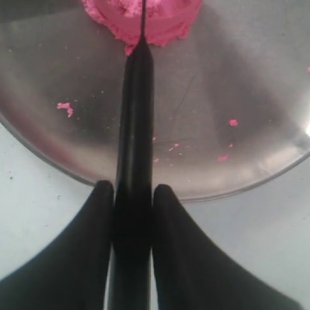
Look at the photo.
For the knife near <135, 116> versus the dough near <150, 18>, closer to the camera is the knife.
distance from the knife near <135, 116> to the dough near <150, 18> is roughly 7.6cm
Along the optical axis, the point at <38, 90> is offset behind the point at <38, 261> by 10.2cm.
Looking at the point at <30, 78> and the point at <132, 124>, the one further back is the point at <30, 78>.
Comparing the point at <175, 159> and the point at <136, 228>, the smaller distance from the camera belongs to the point at <136, 228>.
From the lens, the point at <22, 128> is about 16.8cm away.
